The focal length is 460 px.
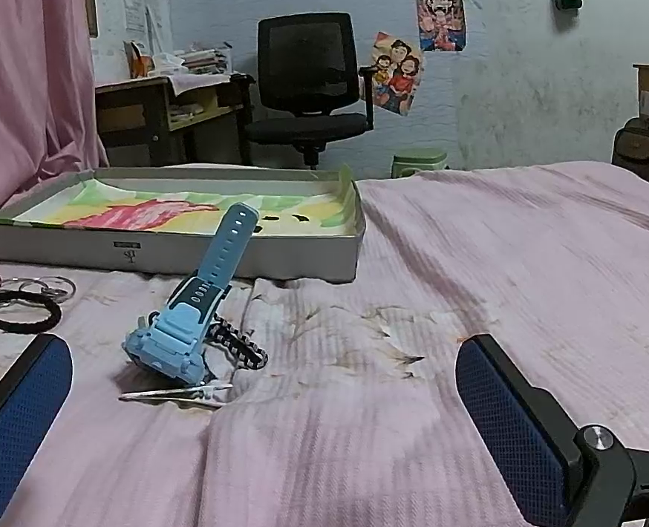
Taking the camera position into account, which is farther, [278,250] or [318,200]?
[318,200]

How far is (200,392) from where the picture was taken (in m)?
0.211

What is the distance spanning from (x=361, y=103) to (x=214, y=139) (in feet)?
2.552

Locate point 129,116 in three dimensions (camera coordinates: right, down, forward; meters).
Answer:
(-0.525, -0.393, 1.112)

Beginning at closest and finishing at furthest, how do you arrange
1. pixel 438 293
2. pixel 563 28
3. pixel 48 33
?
1. pixel 438 293
2. pixel 48 33
3. pixel 563 28

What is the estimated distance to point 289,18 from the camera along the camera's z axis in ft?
6.176

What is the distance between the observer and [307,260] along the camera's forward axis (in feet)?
1.101

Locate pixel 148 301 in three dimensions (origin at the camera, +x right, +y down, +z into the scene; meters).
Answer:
(-0.121, 0.029, 0.300)

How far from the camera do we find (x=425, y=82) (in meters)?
2.111

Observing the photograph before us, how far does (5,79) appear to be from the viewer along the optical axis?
780 millimetres

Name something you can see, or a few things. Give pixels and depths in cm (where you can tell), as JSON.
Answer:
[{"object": "bedspread", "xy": [554, 301], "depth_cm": 28.2}, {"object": "silver hair pin", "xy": [175, 394], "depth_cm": 20.8}, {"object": "light blue watch", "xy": [194, 309], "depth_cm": 22.5}, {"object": "shallow grey box", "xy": [79, 253], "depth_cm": 33.2}, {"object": "black hair tie", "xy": [19, 312]}, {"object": "black-and-white hair tie", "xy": [242, 349]}]

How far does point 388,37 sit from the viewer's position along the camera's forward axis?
6.664ft

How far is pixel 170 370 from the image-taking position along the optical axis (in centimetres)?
20.5

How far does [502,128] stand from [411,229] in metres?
2.044

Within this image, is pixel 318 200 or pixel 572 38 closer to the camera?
pixel 318 200

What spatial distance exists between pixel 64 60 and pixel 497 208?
1060mm

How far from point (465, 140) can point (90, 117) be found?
1.796 m

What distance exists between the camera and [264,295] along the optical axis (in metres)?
0.314
